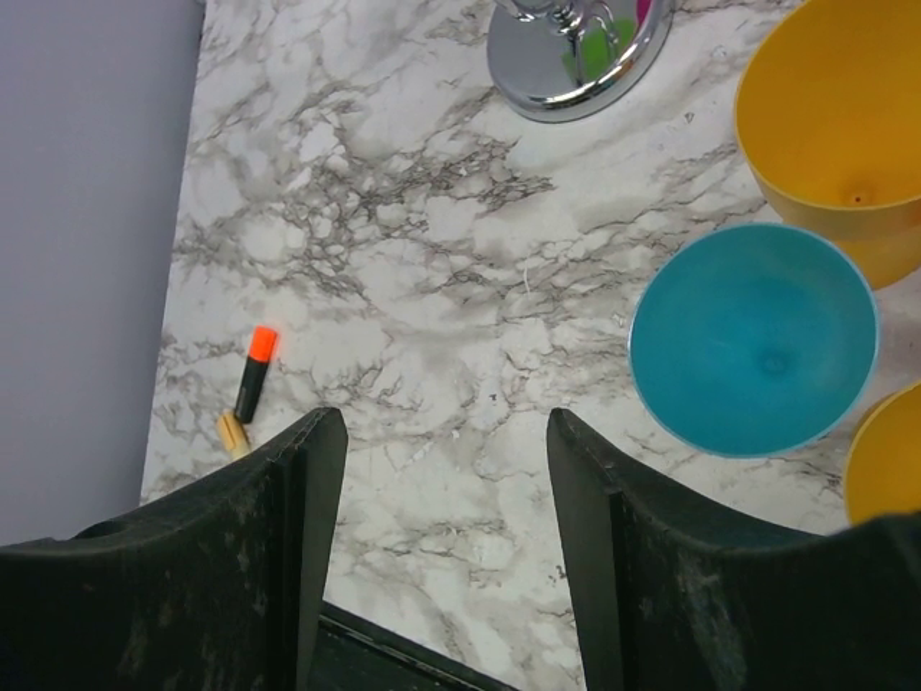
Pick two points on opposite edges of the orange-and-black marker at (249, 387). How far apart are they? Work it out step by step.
Physical size ≈ 10.8 cm
Opposite edges: (240, 422), (267, 328)
Size in pixels = √((267 - 240)² + (422 - 328)²) = 98 px
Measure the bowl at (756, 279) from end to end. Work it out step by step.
Physical size ≈ 8.4 cm
Opposite edges: (666, 428), (841, 253)
Size in pixels = √((841 - 666)² + (428 - 253)²) = 247 px
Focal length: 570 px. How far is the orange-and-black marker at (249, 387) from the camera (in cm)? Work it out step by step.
Distance = focal length × physical size / size in pixels = 570 × 10.8 / 98 = 62.8 cm
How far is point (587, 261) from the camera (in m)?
0.41
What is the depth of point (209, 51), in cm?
74.1
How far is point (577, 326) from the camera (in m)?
0.41
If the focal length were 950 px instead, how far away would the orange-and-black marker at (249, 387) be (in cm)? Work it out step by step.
Distance = focal length × physical size / size in pixels = 950 × 10.8 / 98 = 104.7 cm
